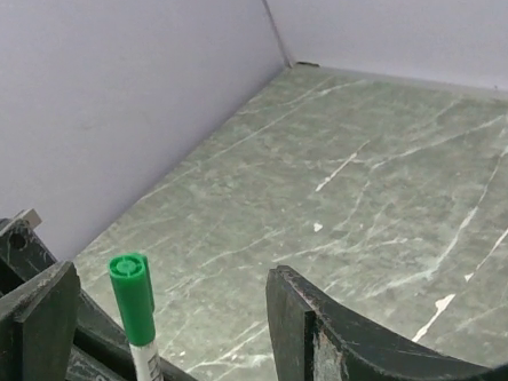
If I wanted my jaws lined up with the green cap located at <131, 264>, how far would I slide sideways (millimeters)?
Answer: 14 millimeters to the left
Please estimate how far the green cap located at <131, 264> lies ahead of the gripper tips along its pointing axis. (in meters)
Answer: 0.008 meters
